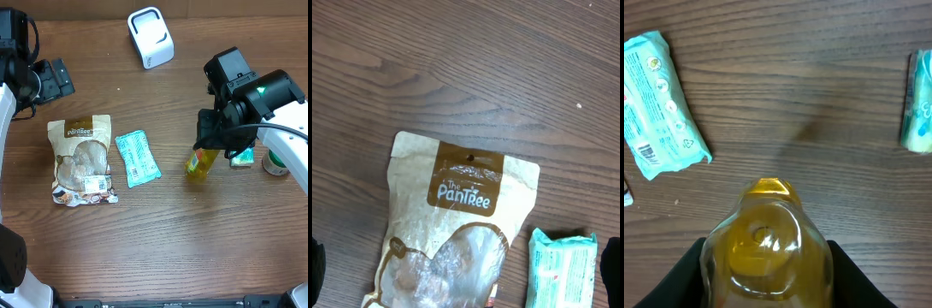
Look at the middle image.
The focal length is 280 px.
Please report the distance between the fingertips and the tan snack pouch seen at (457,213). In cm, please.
17.4 cm
